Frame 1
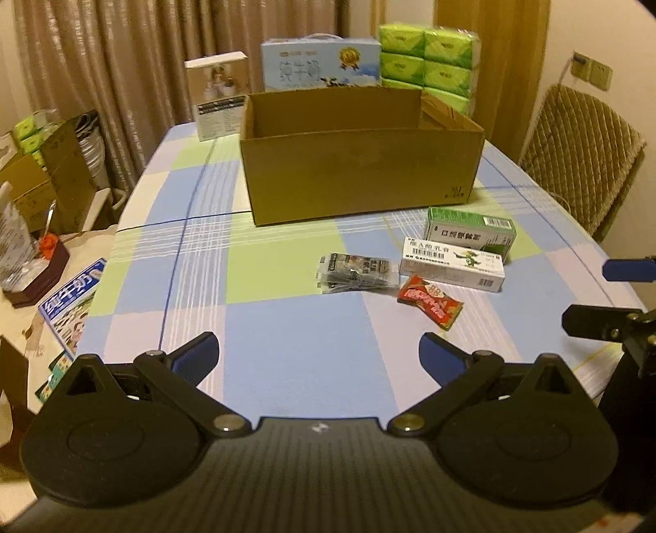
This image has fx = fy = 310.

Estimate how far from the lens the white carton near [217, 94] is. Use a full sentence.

The camera sees the white carton near [217, 94] at a depth of 57.9 centimeters.

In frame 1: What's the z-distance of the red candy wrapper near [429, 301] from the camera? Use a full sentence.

The red candy wrapper near [429, 301] lies at roughly 30.4 centimeters from the camera.

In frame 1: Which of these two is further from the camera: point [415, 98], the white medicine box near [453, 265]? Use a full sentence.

For point [415, 98] versus the white medicine box near [453, 265], the deeper object is point [415, 98].

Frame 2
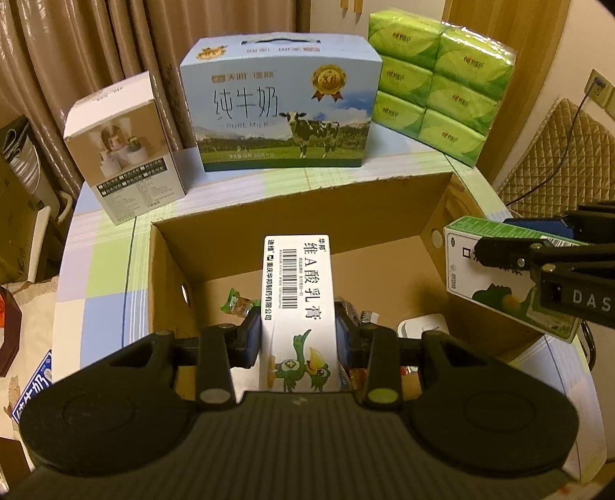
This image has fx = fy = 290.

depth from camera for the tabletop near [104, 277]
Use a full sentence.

From where the picture was taken, the tabletop near [104, 277] is about 35.5 centimeters away.

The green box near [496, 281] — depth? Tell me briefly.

The depth of the green box near [496, 281] is 15.9 centimeters.

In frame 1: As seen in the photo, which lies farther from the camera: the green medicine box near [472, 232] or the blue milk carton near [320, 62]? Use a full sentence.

Of the green medicine box near [472, 232] and the blue milk carton near [320, 62], the more remote from the camera is the blue milk carton.

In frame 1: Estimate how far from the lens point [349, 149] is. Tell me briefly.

Point [349, 149] has a depth from the camera of 35.8 centimeters.

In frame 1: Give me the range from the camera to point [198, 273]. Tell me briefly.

Measured from the camera, point [198, 273] is 36.0 centimeters away.

